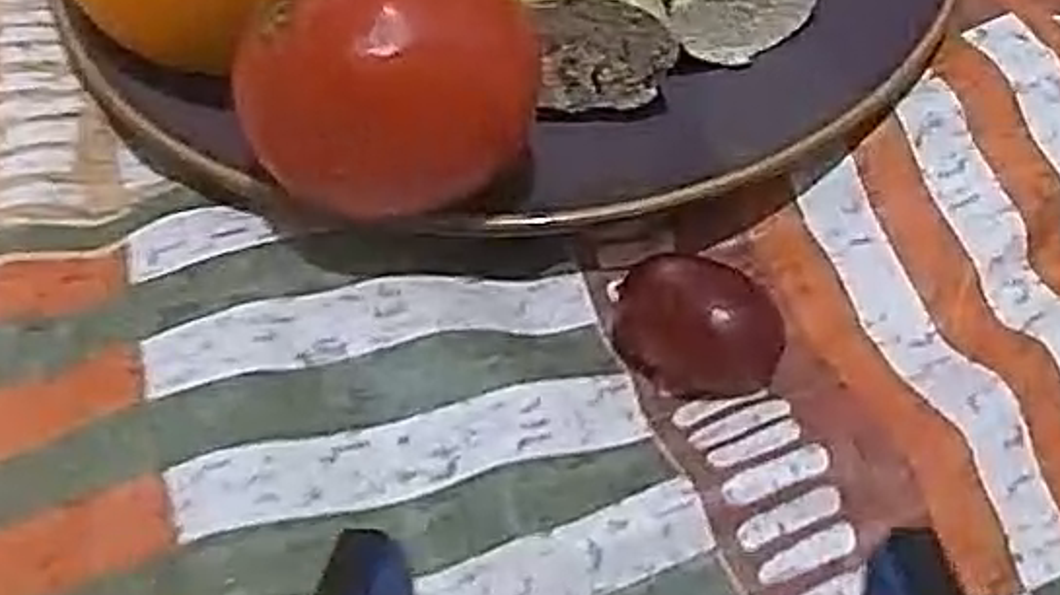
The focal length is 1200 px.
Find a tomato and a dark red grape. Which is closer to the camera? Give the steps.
Tomato: pixel (388, 76), depth ≈ 16.0 cm
Dark red grape: pixel (691, 323), depth ≈ 18.3 cm
Compare the depths: 16.0 < 18.3
Closer: tomato
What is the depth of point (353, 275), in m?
0.19
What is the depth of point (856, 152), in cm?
21.2
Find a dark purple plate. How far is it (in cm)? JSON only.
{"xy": [777, 113], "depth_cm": 21.2}
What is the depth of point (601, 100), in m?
0.21
